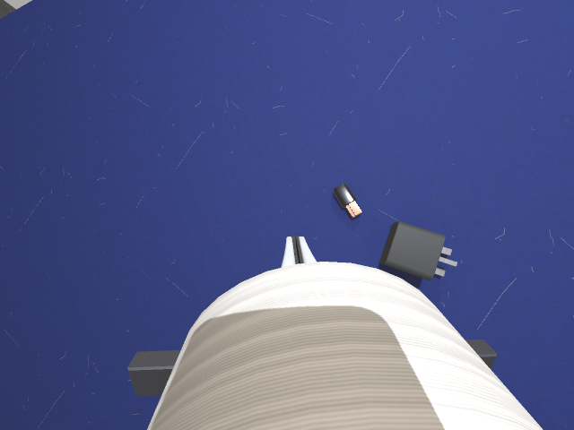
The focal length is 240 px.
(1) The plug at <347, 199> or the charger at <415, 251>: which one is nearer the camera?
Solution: The charger is closer to the camera.
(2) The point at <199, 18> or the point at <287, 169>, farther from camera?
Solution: I think the point at <199, 18>.
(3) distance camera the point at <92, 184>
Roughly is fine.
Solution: About 359 millimeters from the camera.
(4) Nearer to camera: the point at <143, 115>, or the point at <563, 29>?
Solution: It looks like the point at <563, 29> is nearer.
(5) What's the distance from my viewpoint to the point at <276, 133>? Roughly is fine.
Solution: Close to 309 millimeters.
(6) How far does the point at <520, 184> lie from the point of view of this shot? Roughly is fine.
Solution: That's 248 millimeters.
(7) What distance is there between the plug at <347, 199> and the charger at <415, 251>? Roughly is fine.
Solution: Best guess: 84 millimeters.
